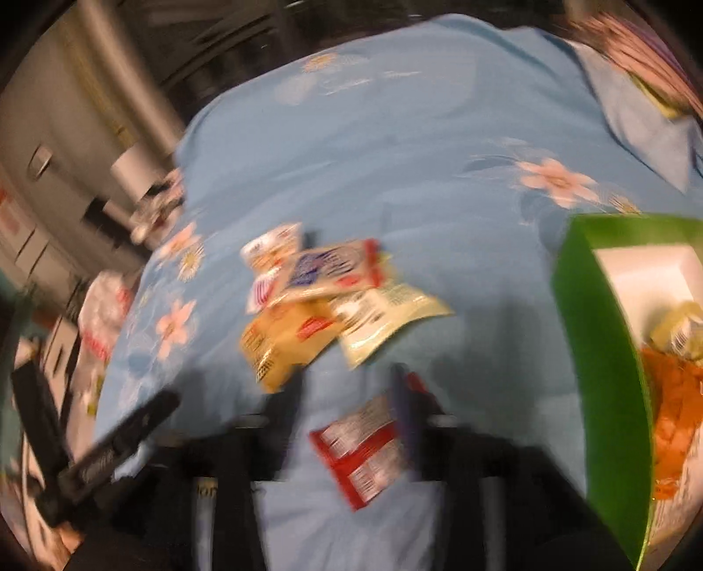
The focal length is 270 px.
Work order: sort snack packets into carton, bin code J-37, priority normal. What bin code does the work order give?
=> J-37
When you look at this picture and think about how far things are from the camera, which would you say is nearer, point (504,117) or the yellow packet seen at (281,342)? Reply in plain English.
=> The nearer one is the yellow packet seen at (281,342).
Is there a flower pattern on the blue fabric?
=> Yes, the blue fabric has a flower pattern.
Point (143,249) is how far from the camera, in m? Reply in plain English.
=> 1.055 m.
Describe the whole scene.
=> A black gripper reaches over a blue floral cloth towards a red and silver packet. A small pile of wrapped snacks lies further away, and a green box with a white inside on the right holds more packets. The background is cluttered and blurry.
Camera-to-point (532,206) range, in m? Reply in plain English.
=> It's roughly 0.225 m from the lens.
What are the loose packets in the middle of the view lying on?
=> A blue floral cloth
